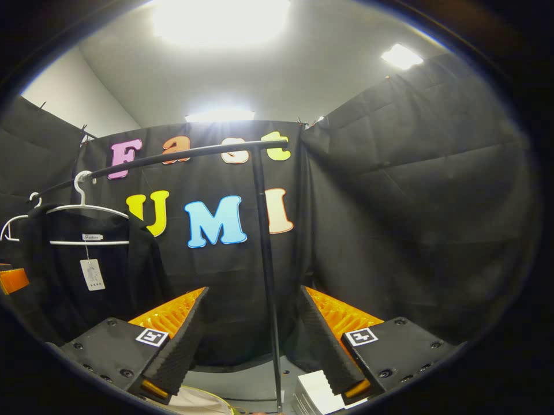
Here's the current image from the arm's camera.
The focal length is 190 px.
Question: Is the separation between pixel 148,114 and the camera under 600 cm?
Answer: yes

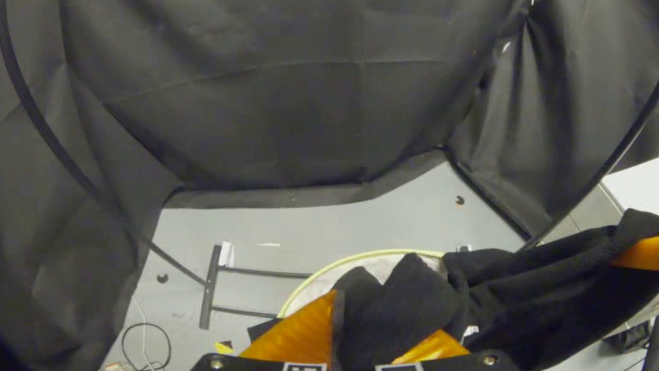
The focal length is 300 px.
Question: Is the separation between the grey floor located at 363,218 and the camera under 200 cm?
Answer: yes

